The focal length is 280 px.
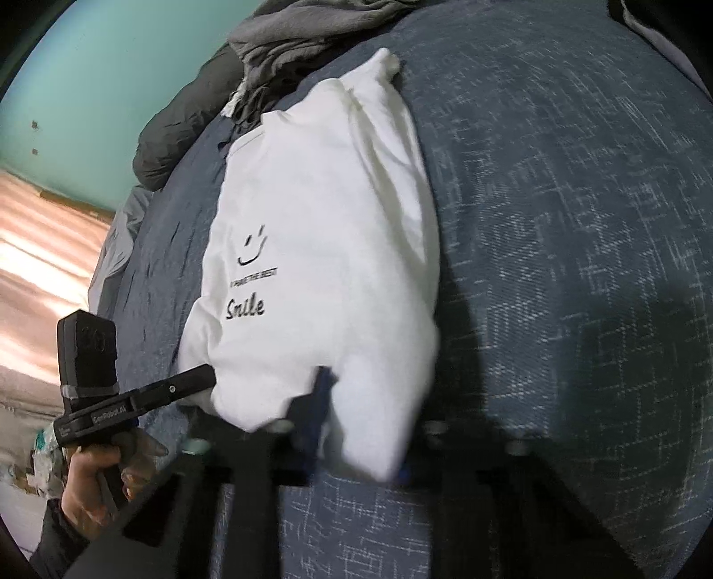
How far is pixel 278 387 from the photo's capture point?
124 millimetres

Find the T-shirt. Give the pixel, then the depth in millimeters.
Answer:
(321, 214), 135 millimeters

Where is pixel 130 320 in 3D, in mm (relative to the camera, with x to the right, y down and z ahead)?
(-556, 41, 508)

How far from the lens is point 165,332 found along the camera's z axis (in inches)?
11.78

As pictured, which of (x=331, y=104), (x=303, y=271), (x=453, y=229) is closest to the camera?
(x=453, y=229)

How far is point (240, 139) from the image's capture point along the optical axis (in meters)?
0.25

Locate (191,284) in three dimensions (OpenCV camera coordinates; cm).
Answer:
(-18.8, -2.3, 27.3)

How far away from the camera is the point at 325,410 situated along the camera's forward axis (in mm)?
97

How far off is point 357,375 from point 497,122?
142mm

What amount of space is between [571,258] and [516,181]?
0.140ft

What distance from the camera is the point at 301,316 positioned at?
0.13 m

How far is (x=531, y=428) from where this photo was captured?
69mm

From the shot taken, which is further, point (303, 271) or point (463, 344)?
point (303, 271)

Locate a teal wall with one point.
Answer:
[111, 67]

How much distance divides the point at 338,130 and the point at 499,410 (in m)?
0.17

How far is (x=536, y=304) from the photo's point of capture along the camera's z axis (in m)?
0.08

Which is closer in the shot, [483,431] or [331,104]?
[483,431]

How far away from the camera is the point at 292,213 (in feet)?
0.50

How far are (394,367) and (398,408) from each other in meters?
0.01
